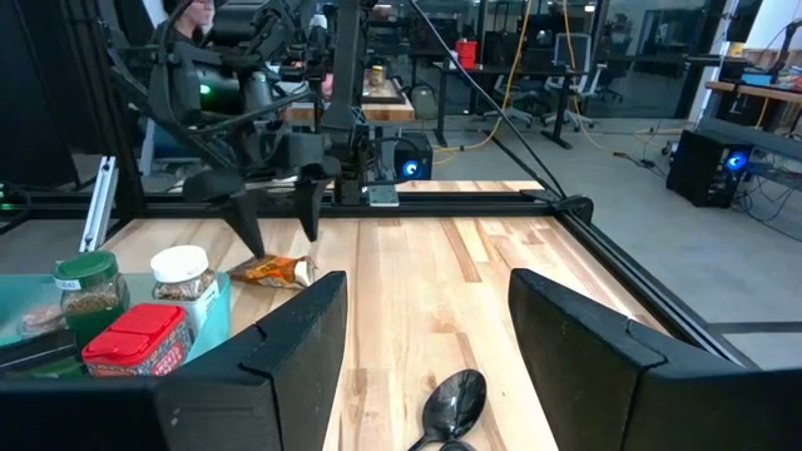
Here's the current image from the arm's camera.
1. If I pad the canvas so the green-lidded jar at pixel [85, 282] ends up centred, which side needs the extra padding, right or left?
Left.
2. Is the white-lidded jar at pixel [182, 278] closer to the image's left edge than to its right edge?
Yes.
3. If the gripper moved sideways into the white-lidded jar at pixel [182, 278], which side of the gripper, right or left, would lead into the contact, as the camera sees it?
Left.
